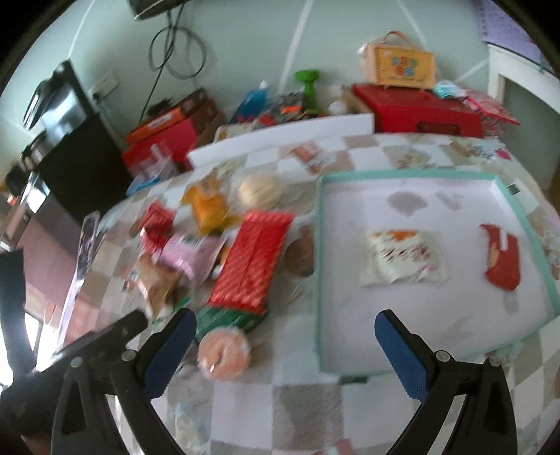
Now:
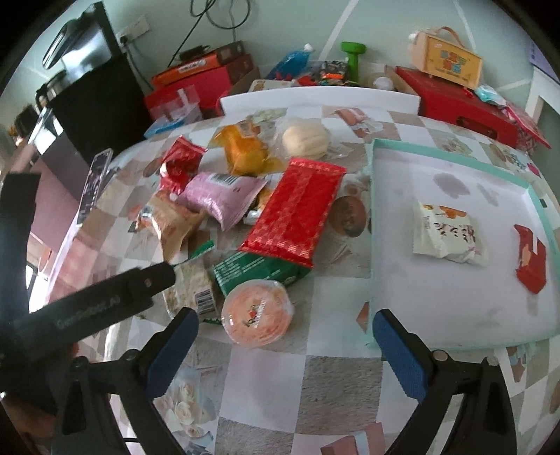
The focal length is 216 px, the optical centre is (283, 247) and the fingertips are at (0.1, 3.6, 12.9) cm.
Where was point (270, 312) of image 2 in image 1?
[232, 352]
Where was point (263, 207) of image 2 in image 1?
[223, 264]
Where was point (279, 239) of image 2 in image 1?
[235, 292]
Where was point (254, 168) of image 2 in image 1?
[219, 224]
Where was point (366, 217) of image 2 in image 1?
[317, 256]
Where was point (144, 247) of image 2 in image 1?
[137, 304]
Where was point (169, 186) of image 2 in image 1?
[150, 248]
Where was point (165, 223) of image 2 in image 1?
[149, 285]
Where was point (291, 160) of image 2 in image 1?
[245, 215]
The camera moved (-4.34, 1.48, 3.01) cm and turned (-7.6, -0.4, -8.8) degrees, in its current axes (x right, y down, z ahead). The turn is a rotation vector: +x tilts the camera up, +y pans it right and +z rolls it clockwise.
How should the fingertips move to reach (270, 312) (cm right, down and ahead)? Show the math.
Match in image 1: (232, 352)
Lens distortion: too large to triangulate
Estimated depth ≈ 13.7 cm
Right of the camera ≈ -0.9 cm
Down from the camera ≈ 4.3 cm
From the fingertips = (right, down, depth) − fingertips = (-0.9, 4.3, 13.7) − (0.1, 3.6, 12.9) = (-1.0, 0.7, 0.8) cm
Would closing now pinch that exact spot? maybe
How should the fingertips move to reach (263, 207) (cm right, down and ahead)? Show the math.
Match in image 1: (223, 264)
Lens distortion: small
Without the rotation = (223, 264) rotated by (7.6, 0.4, 8.8) degrees = (225, 226)
Disparity in x = 225 − 263 = -38 px
Pixels from centre = 225 − 283 = -58 px
Depth = (focal length × move right − pixels from centre × move ahead) / disparity = (216 × (-4.34) − (-58) × 3.01) / (-38) = (-937.44 − (-174.58)) / (-38) = -762.86 / (-38) = 20.1 cm
Right of the camera = (x − centre x) × depth / focal length = (263 − 283) × 20.1 / 216 = -1.9 cm
Down from the camera = (y − centre y) × depth / focal length = (207 − 247) × 20.1 / 216 = -3.7 cm
From the fingertips = (right, down, depth) − fingertips = (-1.9, -3.7, 20.1) − (0.1, 3.6, 12.9) = (-2.0, -7.3, 7.2) cm
Would closing now pinch that exact spot? no
